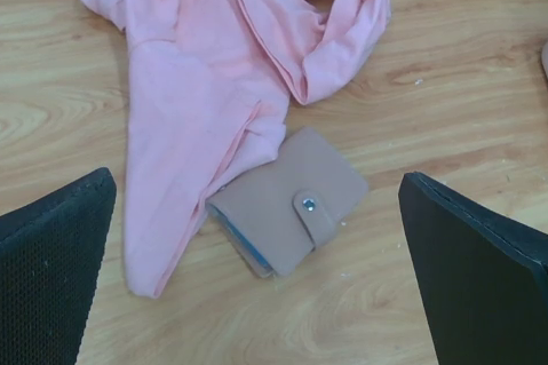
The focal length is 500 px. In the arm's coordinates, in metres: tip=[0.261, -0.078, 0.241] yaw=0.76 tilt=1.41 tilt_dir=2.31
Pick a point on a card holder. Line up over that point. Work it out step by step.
Card holder: at (280, 206)
Spot straight below the gripper: (204, 307)
Gap right in the picture ~ 0.051 m
Gap up in the picture ~ 0.072 m
Picture right, in the arm's axes = (cos(yaw), sin(yaw)) = (cos(0.76), sin(0.76)) = (0.725, 0.689)
Picture up, in the arm's axes = (-sin(yaw), cos(yaw)) = (-0.689, 0.725)
Move = gap right * picture right + gap up * picture up = 0.051 * (0.725, 0.689) + 0.072 * (-0.689, 0.725) = (-0.013, 0.087) m
New position = tip + move = (0.261, -0.078) + (-0.013, 0.087) = (0.248, 0.009) m
Distance to move = sqrt((-0.013)**2 + 0.087**2) = 0.088 m
Lined up before moving (within 0.02 m)? 0.088 >= 0.02, so no
